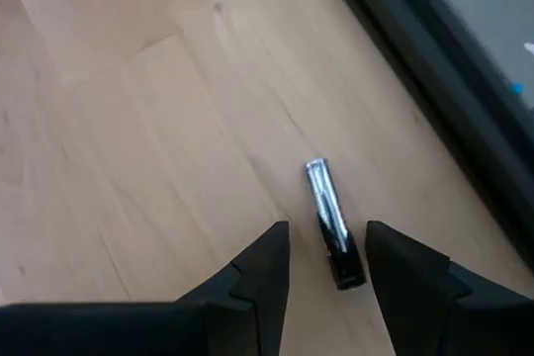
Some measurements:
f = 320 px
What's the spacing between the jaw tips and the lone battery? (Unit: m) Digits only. 0.005
